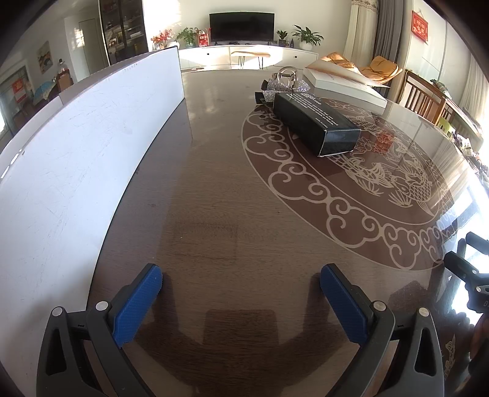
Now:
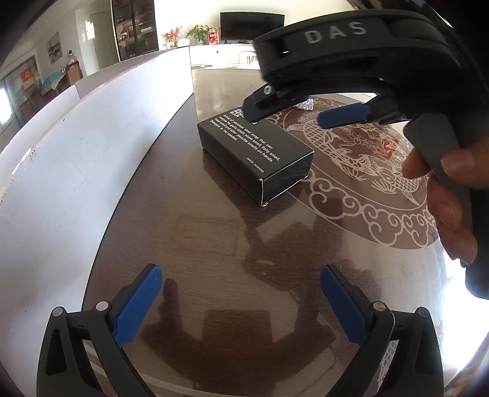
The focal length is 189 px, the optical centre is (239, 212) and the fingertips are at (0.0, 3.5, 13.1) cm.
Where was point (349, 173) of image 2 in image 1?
[365, 187]
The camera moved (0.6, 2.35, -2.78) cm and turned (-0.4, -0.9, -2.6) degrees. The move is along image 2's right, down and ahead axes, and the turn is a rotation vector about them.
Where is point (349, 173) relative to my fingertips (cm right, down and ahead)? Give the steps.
Same point in image 1: (365, 187)
Lens distortion: too large to triangulate
Depth by eye ~ 18.2 cm
Right of the camera ~ 12.3 cm
Down from the camera ~ -4.4 cm
Offset = (right, down, depth) - fingertips = (12.3, -4.4, 18.2) - (0.0, 3.5, 13.1) = (12.3, -7.9, 5.1) cm
Would the fingertips close on that exact spot? no
